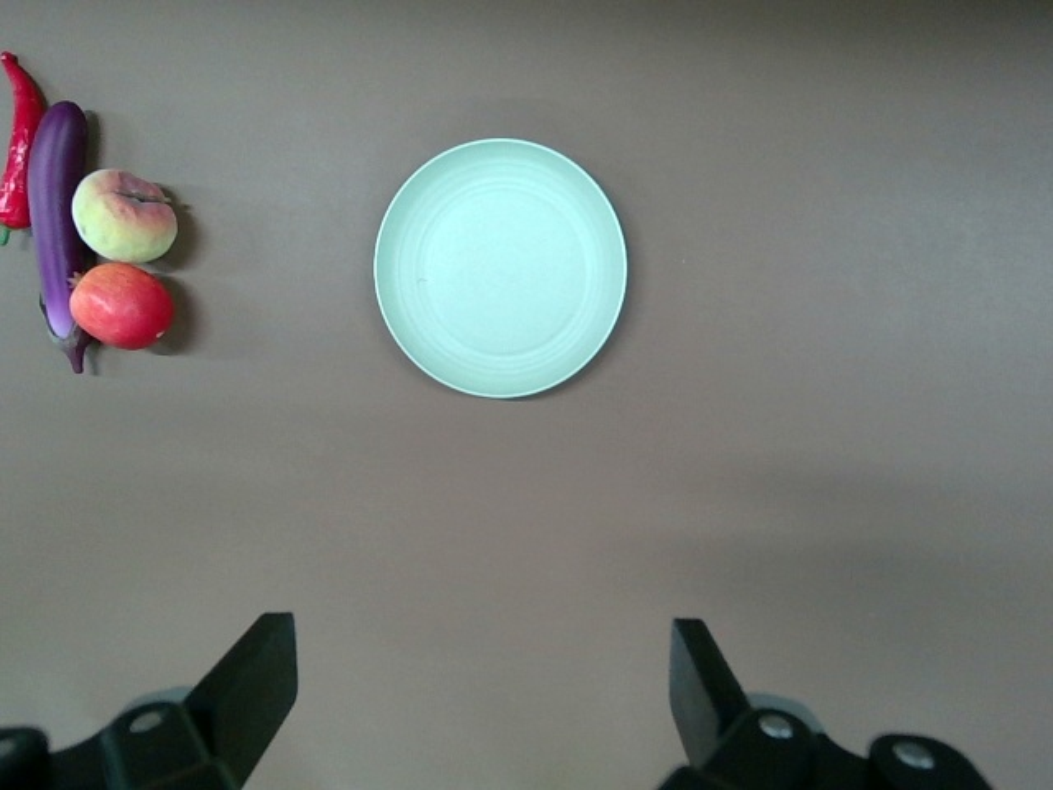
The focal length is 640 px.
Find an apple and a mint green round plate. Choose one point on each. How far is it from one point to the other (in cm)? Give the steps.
Apple: pixel (122, 213), depth ~ 54.5 cm
Mint green round plate: pixel (499, 264), depth ~ 58.6 cm
Difference across the image ~ 32.6 cm
Depth difference = 58.6 - 54.5 = 4.1 cm
Straight-line distance = sqrt(difference across the image**2 + depth difference**2) = sqrt(32.6**2 + 4.1**2) = 32.9 cm
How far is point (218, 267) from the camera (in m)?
0.615
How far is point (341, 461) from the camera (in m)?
0.633
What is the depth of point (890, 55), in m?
0.534
